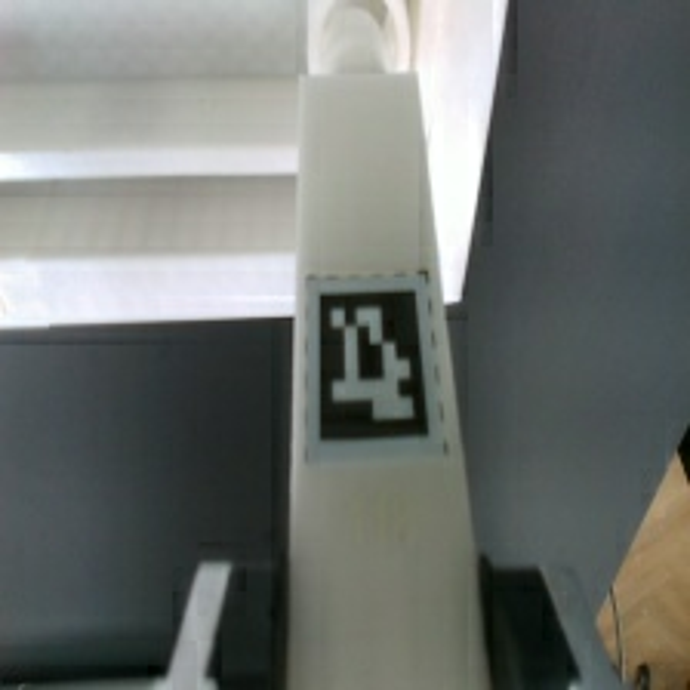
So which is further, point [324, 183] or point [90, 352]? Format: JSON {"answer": "point [90, 352]"}
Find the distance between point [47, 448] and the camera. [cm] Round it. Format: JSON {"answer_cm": 28}
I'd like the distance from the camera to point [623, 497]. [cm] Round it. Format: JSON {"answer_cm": 34}
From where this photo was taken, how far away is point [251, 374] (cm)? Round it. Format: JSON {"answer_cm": 26}
